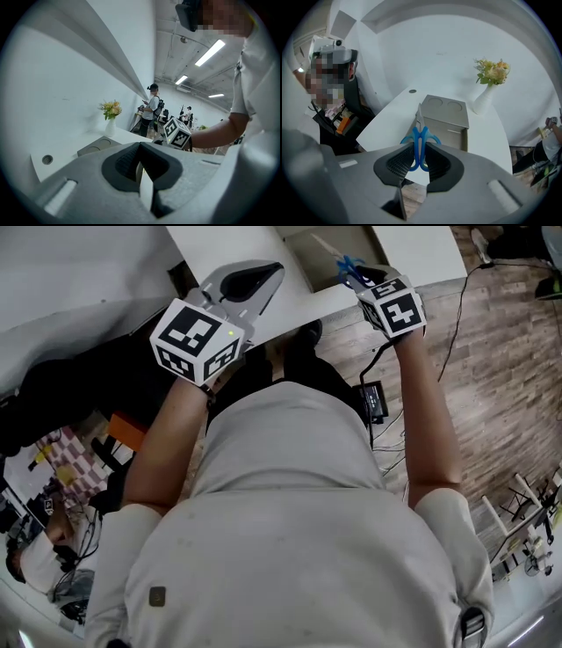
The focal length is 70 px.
Camera distance of point (193, 73) in meters?

2.55 metres

Camera distance of the box at pixel (98, 145) in meters?

0.35 metres

Camera distance of point (123, 51) in meters?

0.41 metres

Camera distance of point (84, 117) in meters?

0.44 metres

Camera distance of point (161, 117) in meters?

4.44 metres

Camera distance of point (176, 103) in meters?

4.38 metres

How far is point (194, 73) from where the picture was taken in meters?

2.51 metres

